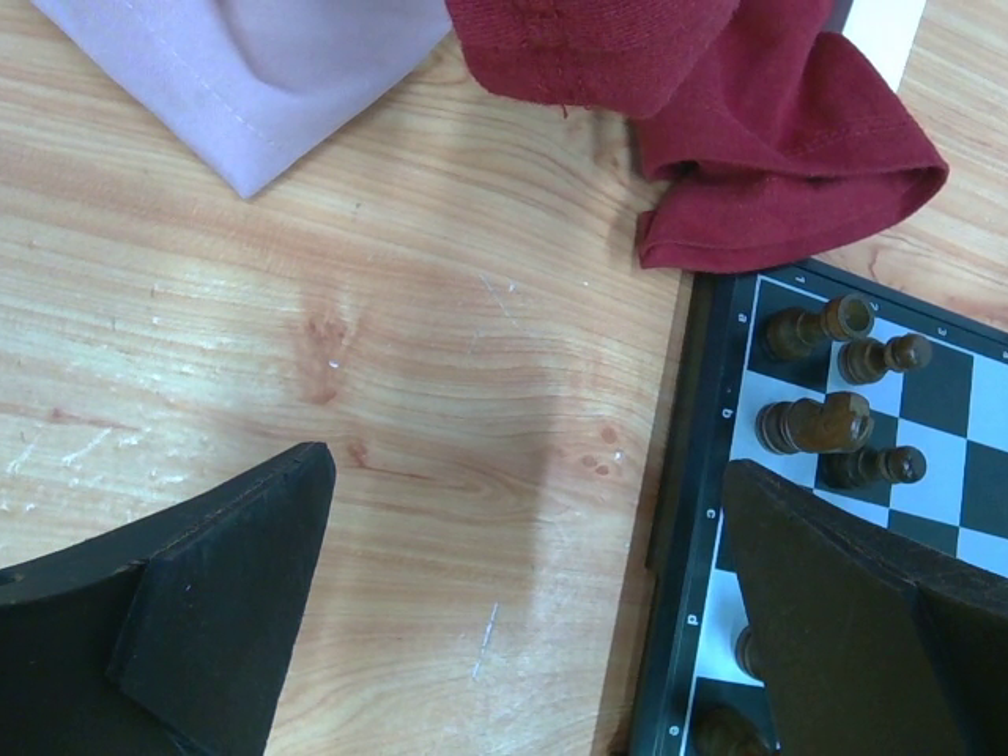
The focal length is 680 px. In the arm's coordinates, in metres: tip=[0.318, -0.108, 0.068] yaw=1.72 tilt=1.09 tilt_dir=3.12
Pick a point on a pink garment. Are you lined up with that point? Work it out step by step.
Pink garment: pixel (254, 71)
Going straight down, the gripper lands at: (468, 479)
Gap right in the image ~ -0.067 m
Gap up in the image ~ 0.101 m
Image right, in the arm's axes = (cos(yaw), sin(yaw)) = (cos(1.72), sin(1.72)) = (-0.149, 0.989)
Image up, in the arm's axes = (-sin(yaw), cos(yaw)) = (-0.989, -0.149)
Move = gap right * image right + gap up * image up = -0.067 * (-0.149, 0.989) + 0.101 * (-0.989, -0.149) = (-0.090, -0.081) m
Target = tip + move = (0.318, -0.108) + (-0.090, -0.081) = (0.228, -0.189) m
Distance to move = sqrt((-0.090)**2 + (-0.081)**2) = 0.121 m
Lined up (within 0.02 m)? 0.121 >= 0.02, so no
